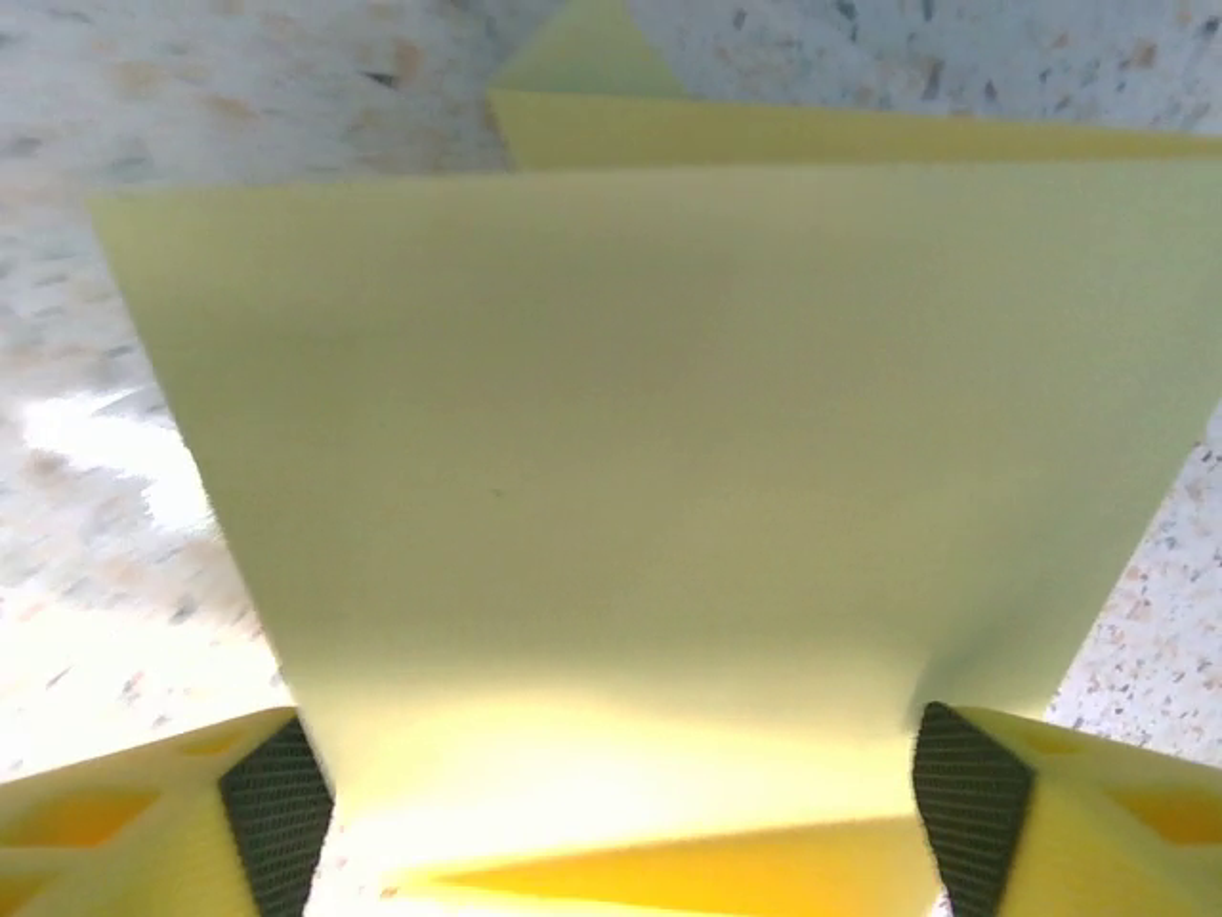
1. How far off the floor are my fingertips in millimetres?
27 mm
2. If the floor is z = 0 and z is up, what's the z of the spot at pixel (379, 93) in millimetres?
0 mm
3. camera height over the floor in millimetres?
94 mm
